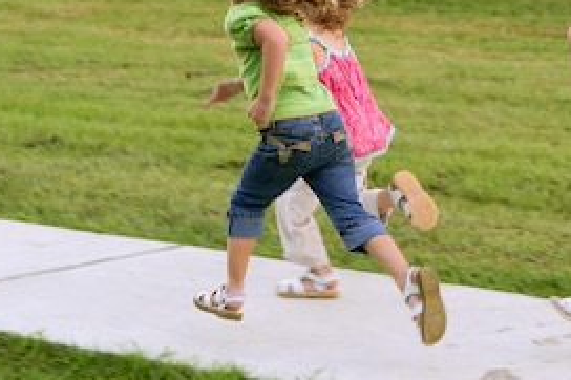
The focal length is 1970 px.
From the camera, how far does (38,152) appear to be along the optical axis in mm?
8932

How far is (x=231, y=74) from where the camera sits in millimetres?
11697

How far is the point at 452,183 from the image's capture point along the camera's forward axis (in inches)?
322

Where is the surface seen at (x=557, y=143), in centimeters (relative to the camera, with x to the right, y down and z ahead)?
(126, -21, 913)

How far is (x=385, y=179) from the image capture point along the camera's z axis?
8382 mm

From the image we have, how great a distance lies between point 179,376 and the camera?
512 centimetres

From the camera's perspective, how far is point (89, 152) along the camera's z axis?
29.3 ft

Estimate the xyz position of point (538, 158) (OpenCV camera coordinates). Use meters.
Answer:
(1.12, -0.14, 8.67)

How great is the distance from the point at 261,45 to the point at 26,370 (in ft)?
3.66

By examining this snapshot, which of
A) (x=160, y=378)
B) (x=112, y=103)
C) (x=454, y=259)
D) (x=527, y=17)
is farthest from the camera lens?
(x=527, y=17)

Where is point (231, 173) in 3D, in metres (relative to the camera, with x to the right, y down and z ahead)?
(-0.23, -0.07, 8.48)

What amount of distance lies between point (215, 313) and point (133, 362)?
0.52m

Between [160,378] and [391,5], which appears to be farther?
[391,5]

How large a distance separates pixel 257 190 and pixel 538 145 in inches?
140

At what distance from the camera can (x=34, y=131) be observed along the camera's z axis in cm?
946

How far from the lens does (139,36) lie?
13.8 m

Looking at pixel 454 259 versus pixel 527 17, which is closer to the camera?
pixel 454 259

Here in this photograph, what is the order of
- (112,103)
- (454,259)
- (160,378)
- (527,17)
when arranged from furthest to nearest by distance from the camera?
(527,17), (112,103), (454,259), (160,378)

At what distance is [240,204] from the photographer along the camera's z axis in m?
5.76

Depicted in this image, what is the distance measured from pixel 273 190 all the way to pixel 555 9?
914 cm

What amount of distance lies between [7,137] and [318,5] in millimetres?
3834

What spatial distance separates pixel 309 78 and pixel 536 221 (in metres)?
2.03

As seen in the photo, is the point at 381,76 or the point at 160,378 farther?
the point at 381,76
